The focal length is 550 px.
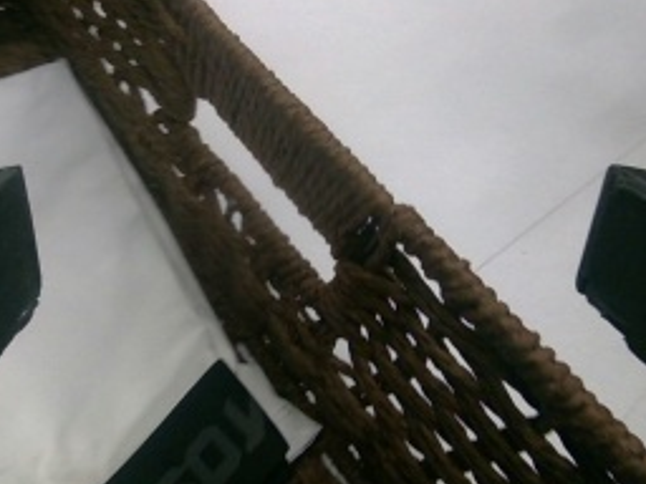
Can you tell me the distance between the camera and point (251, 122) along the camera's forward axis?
15.9cm

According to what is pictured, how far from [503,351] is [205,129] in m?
0.200

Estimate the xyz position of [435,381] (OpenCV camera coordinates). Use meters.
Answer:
(0.029, 0.037, 0.148)

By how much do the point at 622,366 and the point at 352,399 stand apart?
0.170m

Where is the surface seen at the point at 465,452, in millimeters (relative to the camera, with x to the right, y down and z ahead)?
(37, 56, 150)

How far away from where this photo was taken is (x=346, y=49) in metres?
0.345

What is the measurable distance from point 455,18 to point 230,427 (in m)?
0.327

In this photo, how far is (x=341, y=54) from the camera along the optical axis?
341mm

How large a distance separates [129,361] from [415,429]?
0.105 meters

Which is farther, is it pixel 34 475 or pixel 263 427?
pixel 263 427

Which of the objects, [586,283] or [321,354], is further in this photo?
[321,354]

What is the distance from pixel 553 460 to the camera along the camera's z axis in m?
0.130

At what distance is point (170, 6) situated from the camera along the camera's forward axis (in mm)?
163

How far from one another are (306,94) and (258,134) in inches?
6.44

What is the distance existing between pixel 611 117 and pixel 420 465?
0.314 metres

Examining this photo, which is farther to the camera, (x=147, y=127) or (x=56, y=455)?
(x=147, y=127)

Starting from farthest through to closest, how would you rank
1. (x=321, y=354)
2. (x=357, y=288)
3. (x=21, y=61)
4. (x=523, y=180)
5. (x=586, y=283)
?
(x=523, y=180)
(x=21, y=61)
(x=321, y=354)
(x=357, y=288)
(x=586, y=283)

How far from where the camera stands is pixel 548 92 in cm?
37.9

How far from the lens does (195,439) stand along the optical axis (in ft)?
0.626

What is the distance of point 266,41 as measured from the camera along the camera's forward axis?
32.8cm

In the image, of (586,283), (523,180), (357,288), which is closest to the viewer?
(586,283)

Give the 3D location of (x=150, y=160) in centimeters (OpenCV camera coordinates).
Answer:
(-6.9, -3.3, 21.2)

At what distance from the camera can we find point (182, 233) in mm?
221
